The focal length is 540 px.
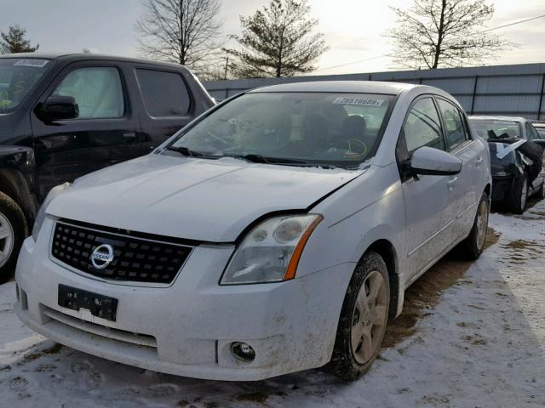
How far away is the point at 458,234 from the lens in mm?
4445

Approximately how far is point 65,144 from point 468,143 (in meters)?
3.48

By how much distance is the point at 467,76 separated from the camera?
81.2 ft

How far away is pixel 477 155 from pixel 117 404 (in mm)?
3695

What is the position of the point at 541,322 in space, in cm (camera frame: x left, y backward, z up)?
(-184, -371, -82)

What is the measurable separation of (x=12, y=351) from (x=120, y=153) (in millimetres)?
2281

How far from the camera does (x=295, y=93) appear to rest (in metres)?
3.90

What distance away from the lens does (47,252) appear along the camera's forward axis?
2611 millimetres

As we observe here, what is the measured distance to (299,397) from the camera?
8.46 ft

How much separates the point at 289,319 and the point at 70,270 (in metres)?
1.03

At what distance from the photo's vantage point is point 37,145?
4238 mm

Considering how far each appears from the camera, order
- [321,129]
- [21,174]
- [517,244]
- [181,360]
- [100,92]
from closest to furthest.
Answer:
[181,360] < [321,129] < [21,174] < [100,92] < [517,244]

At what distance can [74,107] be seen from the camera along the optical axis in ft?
14.1

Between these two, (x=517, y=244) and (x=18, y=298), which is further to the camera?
(x=517, y=244)

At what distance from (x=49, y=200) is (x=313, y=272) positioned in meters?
1.56

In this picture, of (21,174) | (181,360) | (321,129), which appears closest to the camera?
(181,360)

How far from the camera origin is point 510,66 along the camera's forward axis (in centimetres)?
2378

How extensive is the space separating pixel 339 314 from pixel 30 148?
293 centimetres

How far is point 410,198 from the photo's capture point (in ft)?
10.6

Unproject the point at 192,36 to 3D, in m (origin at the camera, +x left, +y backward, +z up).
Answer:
(5.21, -35.03, 10.83)

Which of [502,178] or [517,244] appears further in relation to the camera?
[502,178]

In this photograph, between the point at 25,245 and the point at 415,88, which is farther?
the point at 415,88

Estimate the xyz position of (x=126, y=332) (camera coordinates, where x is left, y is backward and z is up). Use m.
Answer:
(0.64, -2.36, -0.56)
